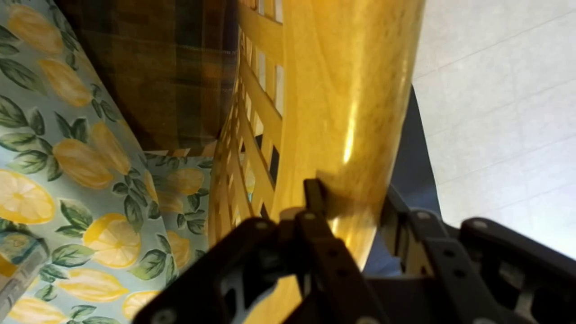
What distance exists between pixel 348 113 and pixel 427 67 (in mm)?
1107

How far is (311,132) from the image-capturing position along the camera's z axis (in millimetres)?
164

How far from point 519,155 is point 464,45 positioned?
53.4cm

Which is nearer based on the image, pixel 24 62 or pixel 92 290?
pixel 24 62

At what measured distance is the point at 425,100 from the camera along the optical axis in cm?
116.3

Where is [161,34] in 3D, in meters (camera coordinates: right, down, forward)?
(-0.224, -0.224, 0.580)

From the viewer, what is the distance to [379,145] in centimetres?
13.7

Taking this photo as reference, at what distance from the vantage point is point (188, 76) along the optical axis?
61.9 cm

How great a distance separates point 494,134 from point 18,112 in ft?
4.55

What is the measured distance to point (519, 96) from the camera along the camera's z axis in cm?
117.6

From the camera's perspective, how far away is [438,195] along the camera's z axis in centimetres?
137.9

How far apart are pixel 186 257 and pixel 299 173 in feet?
1.49

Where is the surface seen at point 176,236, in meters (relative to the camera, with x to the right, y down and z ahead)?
(-0.196, 0.130, 0.574)

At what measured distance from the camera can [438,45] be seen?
1073 millimetres

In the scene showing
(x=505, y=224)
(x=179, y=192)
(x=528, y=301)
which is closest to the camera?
(x=528, y=301)

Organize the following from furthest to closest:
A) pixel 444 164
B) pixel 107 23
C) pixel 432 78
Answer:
pixel 444 164 → pixel 432 78 → pixel 107 23

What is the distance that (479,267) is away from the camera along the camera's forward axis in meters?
0.12

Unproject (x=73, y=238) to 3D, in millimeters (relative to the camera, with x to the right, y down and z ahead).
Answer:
(-269, 96, 412)

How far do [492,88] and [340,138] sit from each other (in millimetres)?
1251

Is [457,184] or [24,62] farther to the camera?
[457,184]

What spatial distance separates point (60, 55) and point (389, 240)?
52.6cm

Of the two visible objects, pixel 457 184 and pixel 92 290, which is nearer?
pixel 92 290

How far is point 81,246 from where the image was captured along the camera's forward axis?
0.42 meters
